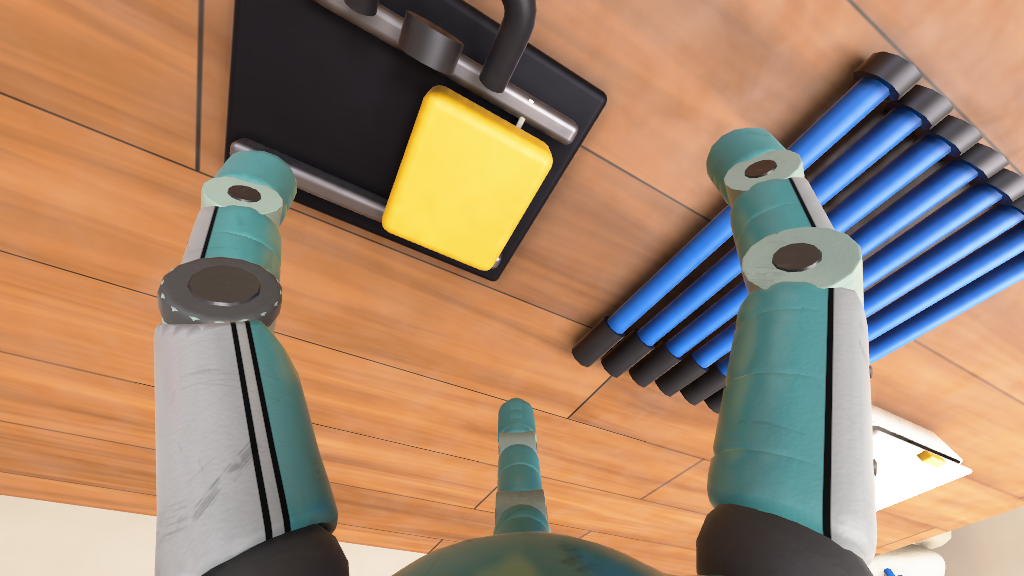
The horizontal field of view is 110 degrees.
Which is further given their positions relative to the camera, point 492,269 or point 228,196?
point 492,269

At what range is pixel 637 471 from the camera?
46.0cm

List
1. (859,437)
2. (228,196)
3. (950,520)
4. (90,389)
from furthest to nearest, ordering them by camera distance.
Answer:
(950,520)
(90,389)
(228,196)
(859,437)

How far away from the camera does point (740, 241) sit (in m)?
0.082

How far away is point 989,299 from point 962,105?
204 mm

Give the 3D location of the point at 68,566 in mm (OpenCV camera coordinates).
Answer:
(-1010, 634, 820)

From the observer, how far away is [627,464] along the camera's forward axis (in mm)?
449

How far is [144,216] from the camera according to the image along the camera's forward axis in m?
0.233

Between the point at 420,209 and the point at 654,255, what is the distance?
17.4cm

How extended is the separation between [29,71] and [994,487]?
42.97 inches

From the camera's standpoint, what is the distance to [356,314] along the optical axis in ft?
0.947

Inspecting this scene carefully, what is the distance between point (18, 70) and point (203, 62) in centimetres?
9.4

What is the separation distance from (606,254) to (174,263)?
1.011ft

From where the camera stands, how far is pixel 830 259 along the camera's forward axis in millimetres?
63

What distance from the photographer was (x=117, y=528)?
2.938ft

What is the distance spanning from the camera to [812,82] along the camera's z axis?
20.1 cm

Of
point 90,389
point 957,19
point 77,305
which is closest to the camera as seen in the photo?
point 957,19

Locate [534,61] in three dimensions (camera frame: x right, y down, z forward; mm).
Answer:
(11, -114, 181)

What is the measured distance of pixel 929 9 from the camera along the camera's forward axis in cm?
18.3

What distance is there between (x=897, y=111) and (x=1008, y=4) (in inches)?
2.47

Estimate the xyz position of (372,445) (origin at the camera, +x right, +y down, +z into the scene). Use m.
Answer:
(-0.156, 0.176, 0.403)

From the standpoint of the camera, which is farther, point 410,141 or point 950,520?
point 950,520

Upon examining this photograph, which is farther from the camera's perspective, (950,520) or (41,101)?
(950,520)
